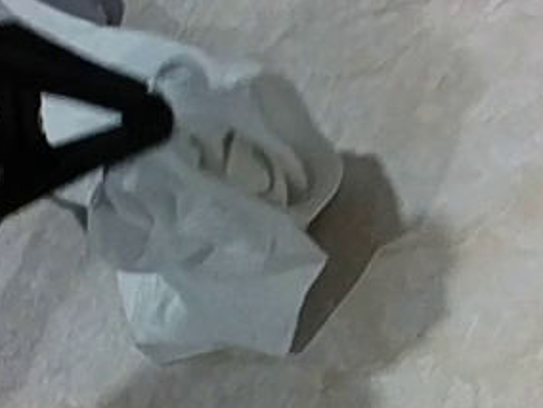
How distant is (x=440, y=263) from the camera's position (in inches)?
12.32

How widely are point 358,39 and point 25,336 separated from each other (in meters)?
0.380

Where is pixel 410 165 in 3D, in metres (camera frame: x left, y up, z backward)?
(-0.076, 0.021, -0.353)

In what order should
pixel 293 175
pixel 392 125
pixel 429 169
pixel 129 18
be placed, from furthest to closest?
pixel 129 18
pixel 392 125
pixel 429 169
pixel 293 175

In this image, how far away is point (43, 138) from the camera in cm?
23.1

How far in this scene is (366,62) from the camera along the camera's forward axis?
16.27 inches

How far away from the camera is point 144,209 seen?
0.254 m

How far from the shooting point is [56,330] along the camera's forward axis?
1.699 feet

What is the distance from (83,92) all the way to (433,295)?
0.189 m

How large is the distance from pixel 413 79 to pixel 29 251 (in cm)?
42.0

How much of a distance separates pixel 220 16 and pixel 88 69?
37.4 centimetres

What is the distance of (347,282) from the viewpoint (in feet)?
1.135

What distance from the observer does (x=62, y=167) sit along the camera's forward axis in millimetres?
221

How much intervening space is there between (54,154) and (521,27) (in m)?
0.259

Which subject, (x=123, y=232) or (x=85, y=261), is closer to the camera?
(x=123, y=232)

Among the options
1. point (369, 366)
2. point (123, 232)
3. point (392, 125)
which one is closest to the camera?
point (123, 232)

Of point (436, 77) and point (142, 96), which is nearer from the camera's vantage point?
point (142, 96)

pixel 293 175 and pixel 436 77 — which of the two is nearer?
pixel 293 175

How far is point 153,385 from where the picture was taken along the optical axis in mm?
409

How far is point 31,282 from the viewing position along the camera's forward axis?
0.582m

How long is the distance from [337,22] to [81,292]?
29.3cm

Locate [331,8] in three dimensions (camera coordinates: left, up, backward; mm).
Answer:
(-44, 143, -463)

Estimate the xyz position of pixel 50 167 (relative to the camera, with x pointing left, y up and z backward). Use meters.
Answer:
(0.078, 0.012, -0.221)
